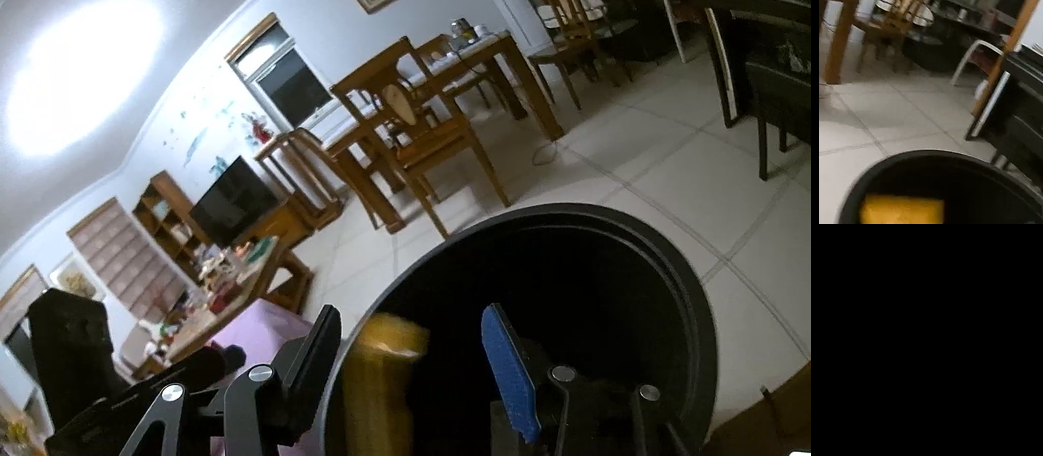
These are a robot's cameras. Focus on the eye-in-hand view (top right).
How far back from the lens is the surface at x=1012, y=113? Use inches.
77 inches
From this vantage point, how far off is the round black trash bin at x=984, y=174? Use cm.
34 centimeters
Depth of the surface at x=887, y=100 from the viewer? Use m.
2.21 meters
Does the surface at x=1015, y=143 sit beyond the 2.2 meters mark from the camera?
nope
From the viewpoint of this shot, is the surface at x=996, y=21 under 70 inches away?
nope
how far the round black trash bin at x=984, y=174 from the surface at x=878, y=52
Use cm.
290 centimeters
